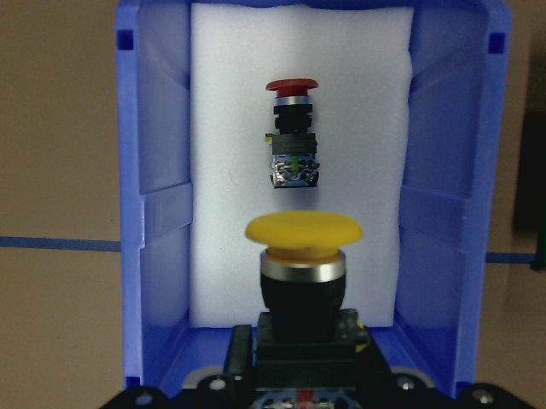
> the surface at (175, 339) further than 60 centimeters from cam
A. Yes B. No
B. No
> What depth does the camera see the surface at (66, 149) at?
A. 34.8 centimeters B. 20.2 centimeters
A. 34.8 centimeters
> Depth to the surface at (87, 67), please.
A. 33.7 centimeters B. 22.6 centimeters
A. 33.7 centimeters
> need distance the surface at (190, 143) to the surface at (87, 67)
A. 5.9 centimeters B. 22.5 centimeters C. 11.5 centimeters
C. 11.5 centimeters
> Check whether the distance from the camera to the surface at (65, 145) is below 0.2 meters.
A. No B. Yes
A. No
